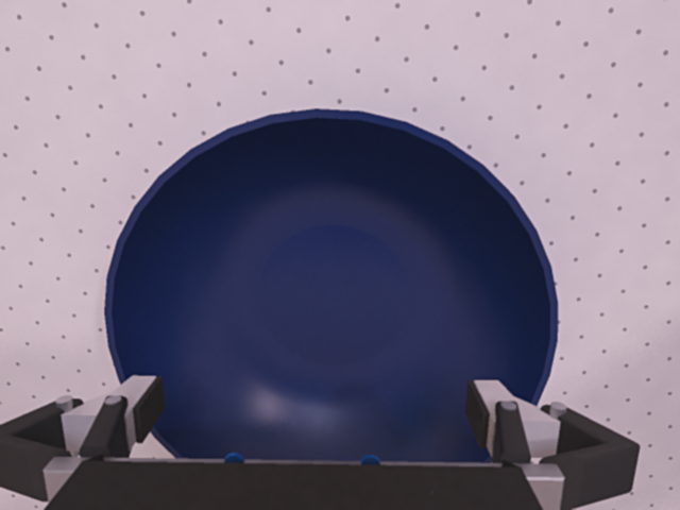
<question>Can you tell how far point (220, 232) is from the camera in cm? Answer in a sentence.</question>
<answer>It's roughly 21.6 cm from the lens.</answer>
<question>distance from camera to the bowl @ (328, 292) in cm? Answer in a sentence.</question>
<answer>It's 23.4 cm away.</answer>
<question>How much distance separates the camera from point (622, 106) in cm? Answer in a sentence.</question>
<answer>It's 20.6 cm away.</answer>
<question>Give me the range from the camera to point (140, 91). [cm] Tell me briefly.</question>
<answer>Somewhere near 21.2 cm.</answer>
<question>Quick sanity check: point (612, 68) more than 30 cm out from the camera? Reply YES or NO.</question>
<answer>NO</answer>
